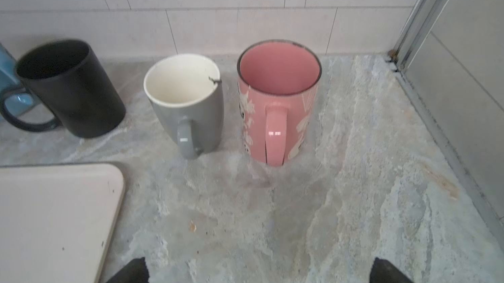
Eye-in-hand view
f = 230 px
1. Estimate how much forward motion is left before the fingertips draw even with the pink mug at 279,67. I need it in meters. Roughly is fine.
around 0.22 m
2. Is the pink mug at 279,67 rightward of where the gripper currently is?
yes
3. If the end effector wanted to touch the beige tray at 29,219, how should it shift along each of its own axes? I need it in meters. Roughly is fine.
0.26 m to the left, 0.10 m down and 0.14 m forward
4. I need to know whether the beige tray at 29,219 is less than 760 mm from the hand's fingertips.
yes
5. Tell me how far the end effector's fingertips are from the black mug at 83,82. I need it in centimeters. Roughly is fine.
around 30 cm
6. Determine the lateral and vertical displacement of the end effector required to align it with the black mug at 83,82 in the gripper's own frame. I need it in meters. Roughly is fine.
0.21 m to the left and 0.03 m up
